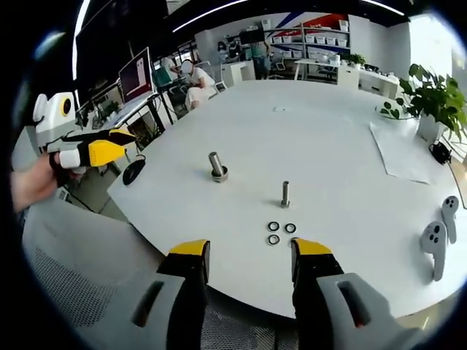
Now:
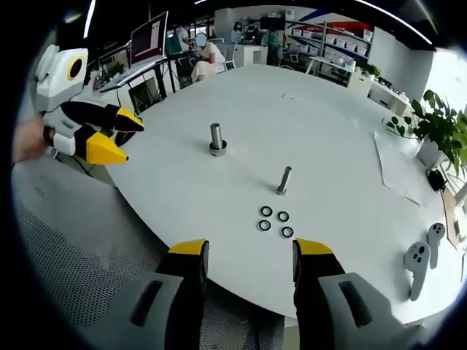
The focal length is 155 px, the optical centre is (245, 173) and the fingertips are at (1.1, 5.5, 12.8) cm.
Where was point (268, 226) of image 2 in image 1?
[277, 240]
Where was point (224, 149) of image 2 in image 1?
[225, 174]
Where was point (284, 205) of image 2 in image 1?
[289, 217]
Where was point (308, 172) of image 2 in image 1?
[308, 181]
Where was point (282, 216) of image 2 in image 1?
[289, 228]
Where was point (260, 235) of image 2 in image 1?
[270, 249]
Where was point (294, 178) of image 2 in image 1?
[295, 190]
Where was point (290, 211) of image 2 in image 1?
[297, 222]
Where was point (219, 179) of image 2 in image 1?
[224, 203]
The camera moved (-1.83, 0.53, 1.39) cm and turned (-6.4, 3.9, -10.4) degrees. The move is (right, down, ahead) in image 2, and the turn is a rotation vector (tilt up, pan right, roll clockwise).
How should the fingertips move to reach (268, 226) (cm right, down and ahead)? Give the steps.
Match in image 1: (277, 240)
Lens distortion: small
With the camera's turn undone = (277, 240) rotated by (6.4, -3.9, 10.4) degrees = (255, 223)
Shift in x = 255 - 268 = -13 px
Pixels from centre = 255 - 245 = 10 px
Depth = (focal length * move right - pixels from centre * move ahead) / shift = (155 * (-1.83) - 10 * 1.39) / (-13) = (-283.65 - 13.9) / (-13) = -297.55 / (-13) = 22.9 cm
Right of the camera ~ 3.7 cm
Down from the camera ~ 8.2 cm
From the fingertips = (right, down, depth) - fingertips = (3.7, 8.2, 22.9) - (1.1, 5.5, 12.8) = (2.6, 2.7, 10.1) cm
Between the fingers? no
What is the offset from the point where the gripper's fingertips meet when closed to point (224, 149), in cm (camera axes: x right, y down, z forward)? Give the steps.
Match in image 1: (225, 174)
Lens distortion: small
With the camera's turn undone = (225, 174) rotated by (6.4, -3.9, 10.4) degrees = (216, 152)
Shift in x = 216 - 224 = -8 px, too small to triangulate
Depth by eye ~ 30.9 cm
Right of the camera ~ -4.2 cm
Down from the camera ~ -5.0 cm
From the fingertips = (right, down, depth) - fingertips = (-4.2, -5.0, 30.9) - (1.1, 5.5, 12.8) = (-5.3, -10.5, 18.1) cm
Between the fingers? no
